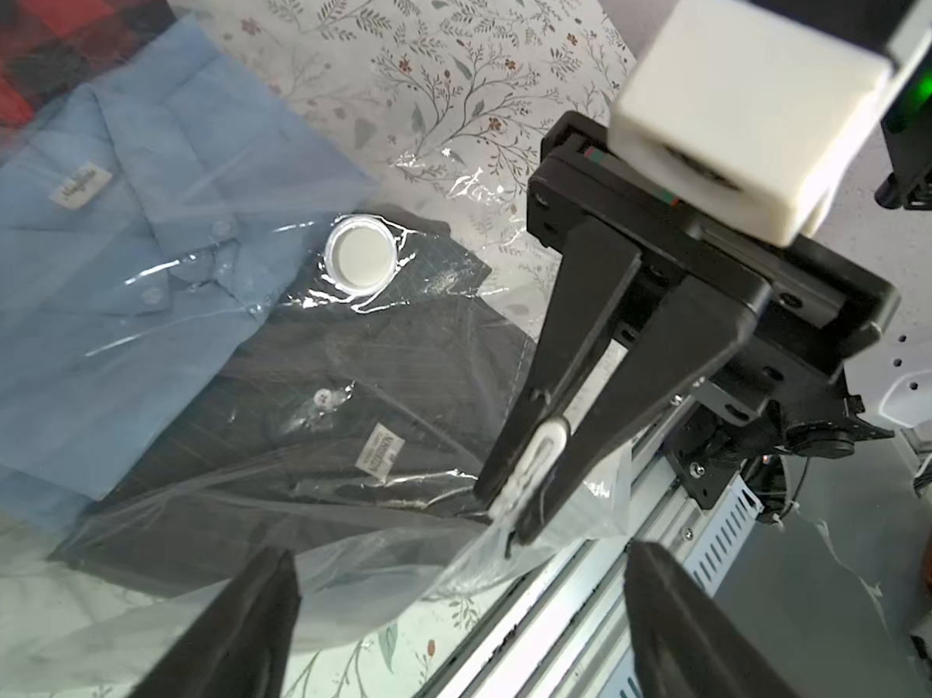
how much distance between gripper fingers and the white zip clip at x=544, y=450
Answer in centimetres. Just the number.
4.9

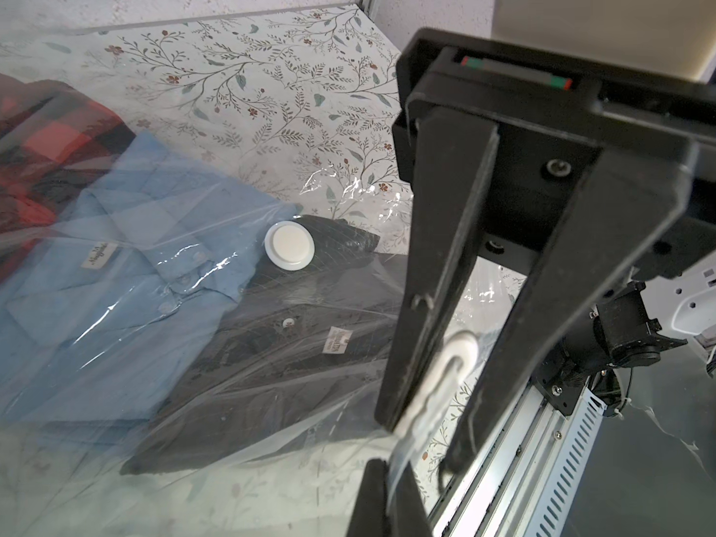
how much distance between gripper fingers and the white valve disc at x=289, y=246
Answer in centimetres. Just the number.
32.1

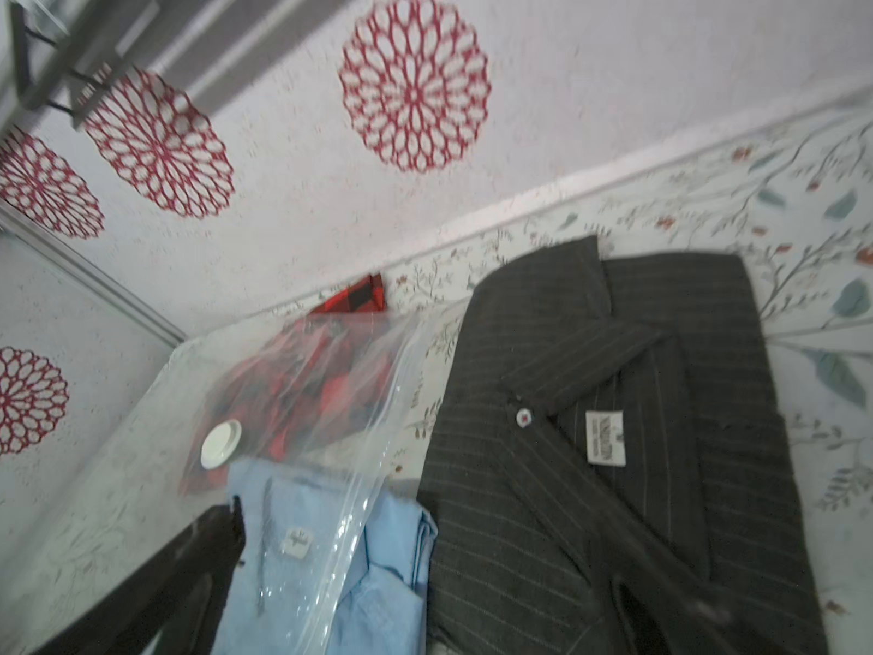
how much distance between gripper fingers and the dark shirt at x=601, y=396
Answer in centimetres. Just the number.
20.8

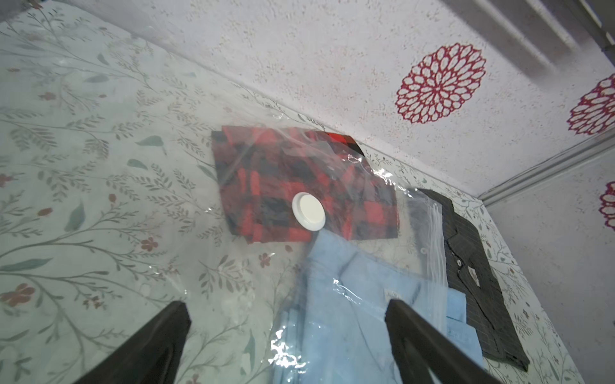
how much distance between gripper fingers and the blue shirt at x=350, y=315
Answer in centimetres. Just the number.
21.0

